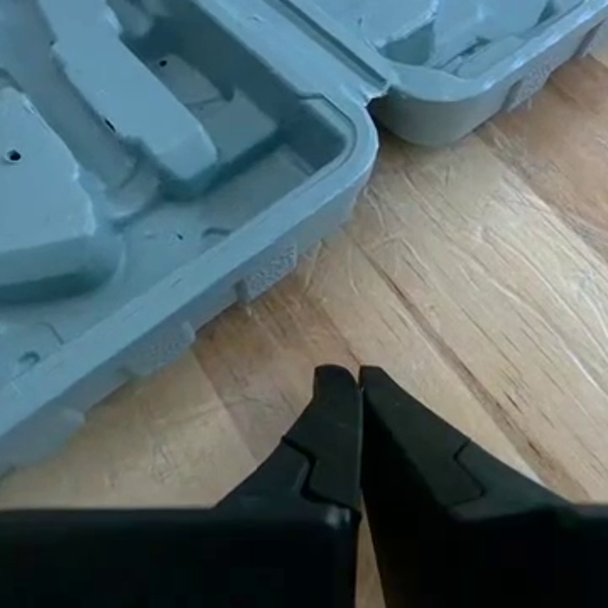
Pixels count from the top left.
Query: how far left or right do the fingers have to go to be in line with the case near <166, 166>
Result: left: 1.7 in
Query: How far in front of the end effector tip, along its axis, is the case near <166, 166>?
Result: 1.0 in
